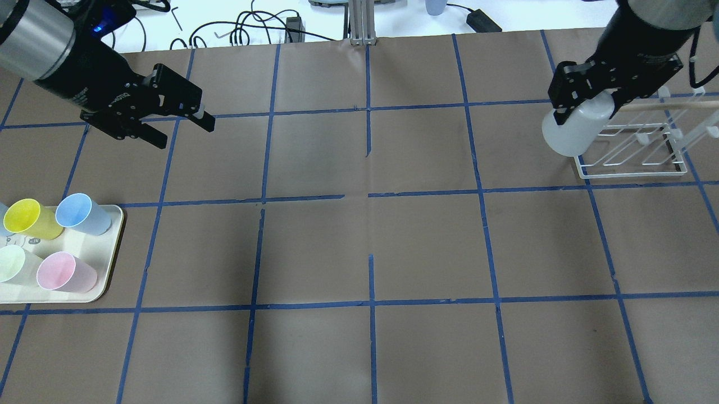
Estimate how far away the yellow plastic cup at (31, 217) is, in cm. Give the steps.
Physical span ≈ 11.5 cm
Opposite edges: (6, 212), (56, 222)
Span in pixels = √((56 - 6)² + (222 - 212)²) = 51 px
Focal length ≈ 390 px
Distance from the camera = focal length × physical span / span in pixels = 390 × 11.5 / 51 = 87.9 cm
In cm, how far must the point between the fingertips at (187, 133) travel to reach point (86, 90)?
14.3
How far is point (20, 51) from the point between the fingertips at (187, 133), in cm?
20.0
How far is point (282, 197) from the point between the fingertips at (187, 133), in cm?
37.1
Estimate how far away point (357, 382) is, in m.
0.72
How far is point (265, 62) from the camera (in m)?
1.06
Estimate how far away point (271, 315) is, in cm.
78.6
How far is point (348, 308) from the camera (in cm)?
78.0
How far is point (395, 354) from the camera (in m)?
0.74
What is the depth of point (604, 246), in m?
0.81
